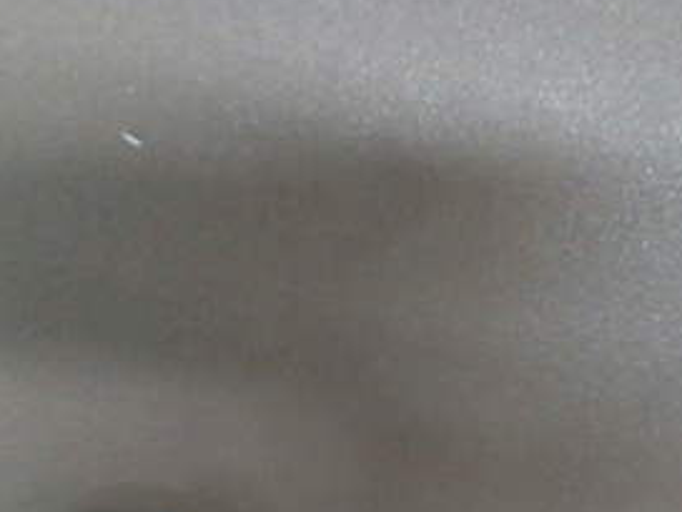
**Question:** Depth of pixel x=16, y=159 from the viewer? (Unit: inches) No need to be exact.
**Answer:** 6 in

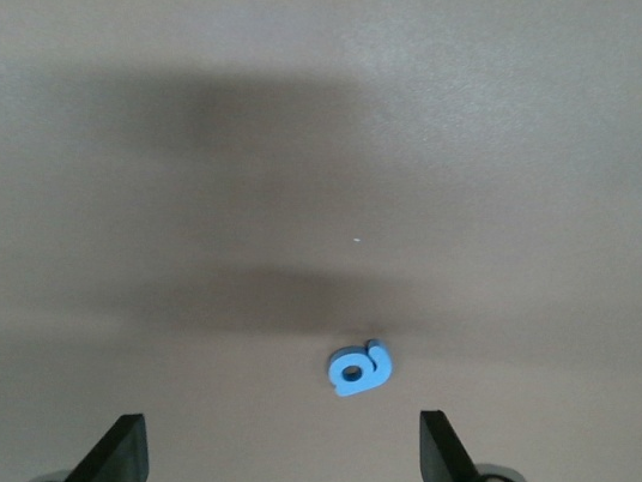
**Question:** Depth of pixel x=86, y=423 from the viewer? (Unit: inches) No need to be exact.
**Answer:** 10 in

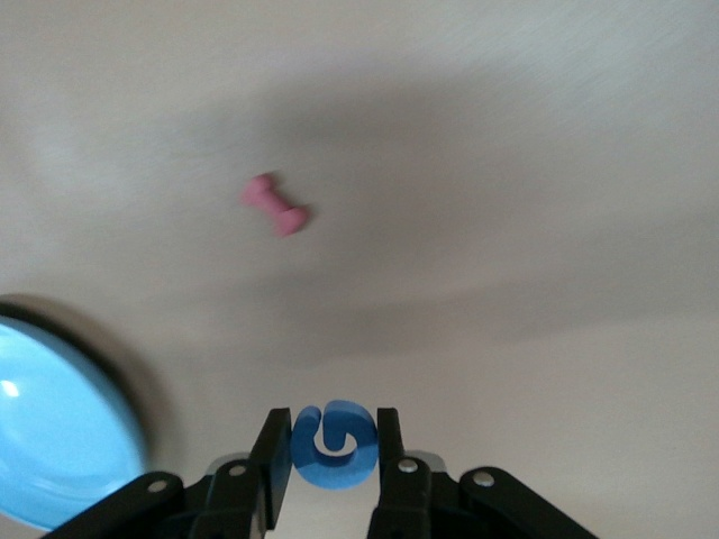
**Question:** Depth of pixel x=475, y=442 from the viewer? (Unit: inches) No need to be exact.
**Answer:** 10 in

